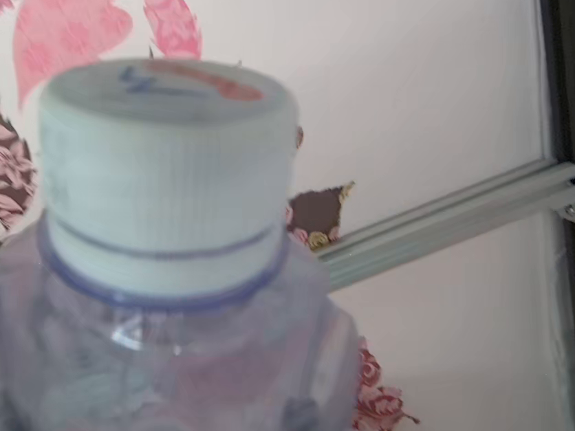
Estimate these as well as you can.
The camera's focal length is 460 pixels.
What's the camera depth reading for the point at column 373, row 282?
Roughly 0.551 metres.
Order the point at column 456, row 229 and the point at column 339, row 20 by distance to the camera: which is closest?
The point at column 339, row 20 is closer.
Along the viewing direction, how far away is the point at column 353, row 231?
Roughly 0.509 metres from the viewpoint.
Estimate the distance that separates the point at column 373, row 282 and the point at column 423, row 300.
Around 0.065 metres.
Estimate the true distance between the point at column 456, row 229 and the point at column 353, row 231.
The distance is about 0.088 metres.
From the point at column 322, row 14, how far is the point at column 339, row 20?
0.016 metres
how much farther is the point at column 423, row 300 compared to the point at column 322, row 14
0.170 metres, approximately.
